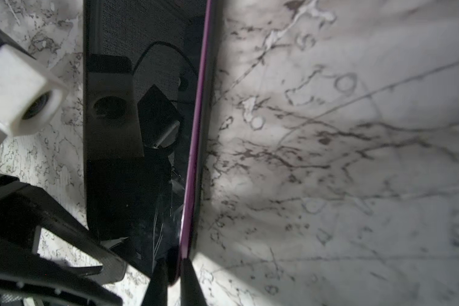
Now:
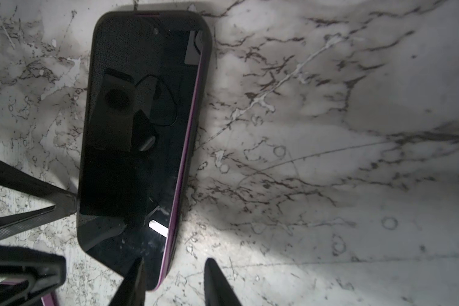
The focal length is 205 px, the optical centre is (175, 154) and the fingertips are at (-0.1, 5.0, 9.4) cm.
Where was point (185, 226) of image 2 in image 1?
[208, 206]
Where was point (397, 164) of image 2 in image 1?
out of view
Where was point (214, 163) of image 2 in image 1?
[243, 118]
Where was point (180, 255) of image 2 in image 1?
[203, 244]
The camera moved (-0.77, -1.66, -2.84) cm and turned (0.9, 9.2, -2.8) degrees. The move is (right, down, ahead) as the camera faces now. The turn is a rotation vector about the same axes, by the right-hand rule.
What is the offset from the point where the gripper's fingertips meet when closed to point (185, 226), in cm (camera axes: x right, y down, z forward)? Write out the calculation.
In image 1: (208, 206)
Lens distortion: small, but non-square pixels can throw off triangulation
Depth ≈ 12.8 cm
Right of the camera ≈ 0.6 cm
Down from the camera ≈ 4.2 cm
Offset = (right, down, depth) − fingertips = (0.6, 4.2, 12.8) − (-0.1, 5.0, 9.4) = (0.7, -0.8, 3.4) cm
Between the fingers? no
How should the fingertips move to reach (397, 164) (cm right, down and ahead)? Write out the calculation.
In image 1: out of view, so can't triangulate
Depth ≈ 8.7 cm
Right of the camera = (x − centre x) × depth / focal length = (397 − 175) × 8.7 / 205 = 9.4 cm
Down from the camera = (y − centre y) × depth / focal length = (164 − 154) × 8.7 / 205 = 0.4 cm
Offset = (right, down, depth) − fingertips = (9.4, 0.4, 8.7) − (-0.1, 5.0, 9.4) = (9.5, -4.6, -0.7) cm
Between the fingers? no
